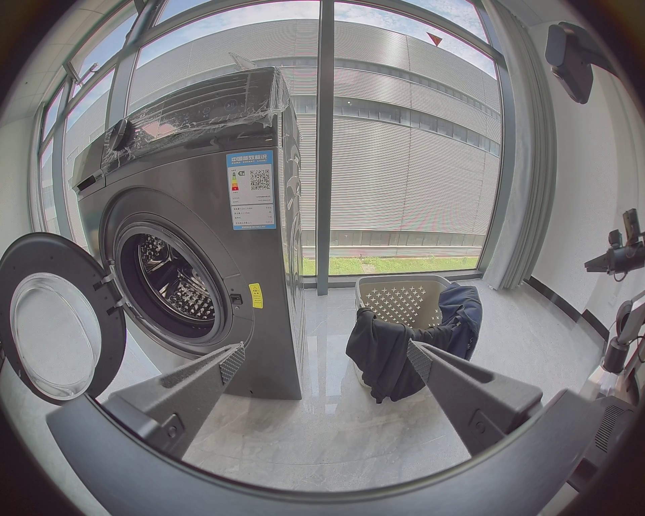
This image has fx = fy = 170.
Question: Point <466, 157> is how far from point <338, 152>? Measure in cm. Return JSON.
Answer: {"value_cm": 94.1}

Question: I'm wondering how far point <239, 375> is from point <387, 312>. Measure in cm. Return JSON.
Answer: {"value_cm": 59.0}

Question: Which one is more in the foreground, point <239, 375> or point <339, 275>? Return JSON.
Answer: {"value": "point <239, 375>"}

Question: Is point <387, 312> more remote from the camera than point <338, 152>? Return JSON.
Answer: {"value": false}

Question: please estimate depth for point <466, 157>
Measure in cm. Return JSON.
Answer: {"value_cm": 90.9}

